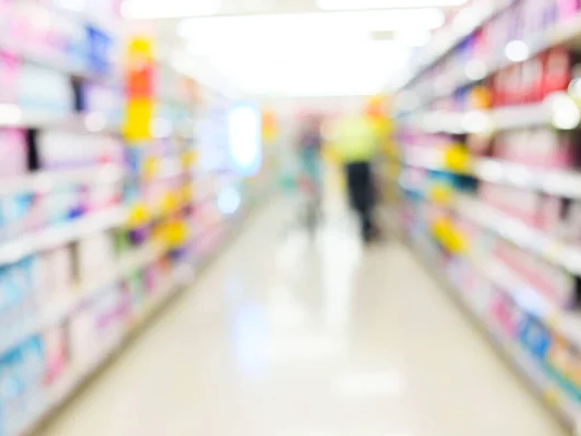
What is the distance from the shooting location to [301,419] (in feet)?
10.1

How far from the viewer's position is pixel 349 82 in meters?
13.9

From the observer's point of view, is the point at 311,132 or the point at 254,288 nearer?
the point at 254,288

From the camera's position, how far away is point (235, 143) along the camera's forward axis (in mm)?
10354

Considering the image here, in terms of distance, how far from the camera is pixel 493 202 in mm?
4249

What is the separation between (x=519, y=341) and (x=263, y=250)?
4.51 metres

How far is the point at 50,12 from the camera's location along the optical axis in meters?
3.10

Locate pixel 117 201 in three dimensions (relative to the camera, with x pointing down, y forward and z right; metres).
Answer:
(-0.11, 4.11, -1.12)

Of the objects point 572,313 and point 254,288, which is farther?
point 254,288

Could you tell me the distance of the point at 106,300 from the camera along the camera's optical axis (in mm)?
3857

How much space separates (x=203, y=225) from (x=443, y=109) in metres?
2.81

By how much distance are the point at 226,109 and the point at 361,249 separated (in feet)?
11.0

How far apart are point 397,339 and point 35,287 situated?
2.34 meters

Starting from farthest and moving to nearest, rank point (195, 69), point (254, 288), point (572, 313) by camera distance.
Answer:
point (195, 69) → point (254, 288) → point (572, 313)

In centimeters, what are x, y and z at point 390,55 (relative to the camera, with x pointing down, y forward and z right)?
(-278, 1078, 171)

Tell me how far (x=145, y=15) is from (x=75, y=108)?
13.0 feet

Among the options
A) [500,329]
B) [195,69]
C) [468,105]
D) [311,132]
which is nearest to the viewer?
[500,329]

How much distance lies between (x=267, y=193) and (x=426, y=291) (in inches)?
337

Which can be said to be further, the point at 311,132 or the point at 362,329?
the point at 311,132

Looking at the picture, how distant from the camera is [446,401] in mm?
3252

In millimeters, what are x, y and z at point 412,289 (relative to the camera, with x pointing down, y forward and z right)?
(638, 5653, 1092)

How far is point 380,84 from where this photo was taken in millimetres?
14286

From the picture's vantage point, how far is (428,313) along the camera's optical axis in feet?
16.0
